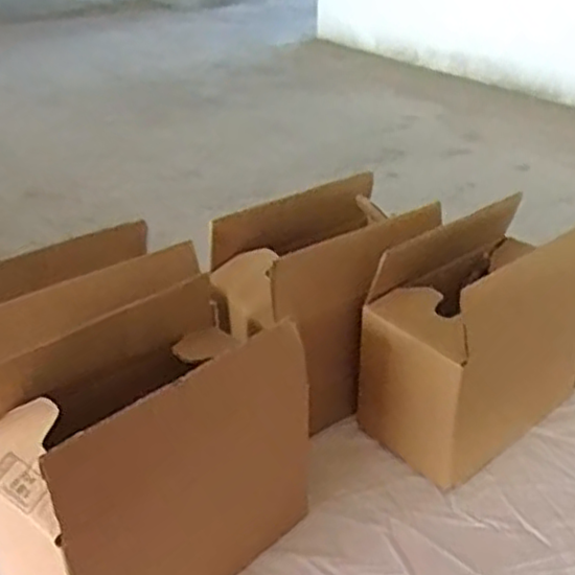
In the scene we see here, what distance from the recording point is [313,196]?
0.59 m

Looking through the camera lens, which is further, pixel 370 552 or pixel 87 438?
pixel 370 552

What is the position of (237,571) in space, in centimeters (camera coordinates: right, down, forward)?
(-3.2, 18.1, 45.9)

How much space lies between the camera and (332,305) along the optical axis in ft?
1.72

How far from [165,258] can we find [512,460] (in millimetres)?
302

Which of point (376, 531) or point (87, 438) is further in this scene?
point (376, 531)

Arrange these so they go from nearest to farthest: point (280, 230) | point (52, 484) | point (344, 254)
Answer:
point (52, 484)
point (344, 254)
point (280, 230)

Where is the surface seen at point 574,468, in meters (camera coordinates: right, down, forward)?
(0.215, 0.136, 0.537)

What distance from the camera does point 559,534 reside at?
486 millimetres

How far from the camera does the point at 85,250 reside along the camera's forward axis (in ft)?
1.78

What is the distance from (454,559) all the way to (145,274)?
28.0 centimetres

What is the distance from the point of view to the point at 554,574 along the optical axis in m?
0.46

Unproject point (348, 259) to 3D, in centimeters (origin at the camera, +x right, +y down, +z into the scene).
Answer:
(4.4, -2.0, 51.7)

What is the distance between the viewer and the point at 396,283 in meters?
0.54

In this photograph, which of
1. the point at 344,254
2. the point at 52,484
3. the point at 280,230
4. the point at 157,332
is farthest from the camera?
the point at 280,230

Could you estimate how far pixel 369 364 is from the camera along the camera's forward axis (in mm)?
534

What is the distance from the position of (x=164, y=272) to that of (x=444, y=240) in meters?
0.21

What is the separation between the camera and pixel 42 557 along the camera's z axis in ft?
1.78

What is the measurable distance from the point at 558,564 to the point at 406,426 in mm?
136

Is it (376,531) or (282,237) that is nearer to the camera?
(376,531)

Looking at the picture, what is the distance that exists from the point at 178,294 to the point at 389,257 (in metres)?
0.15

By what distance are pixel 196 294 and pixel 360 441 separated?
0.19m

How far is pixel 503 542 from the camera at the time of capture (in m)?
0.48
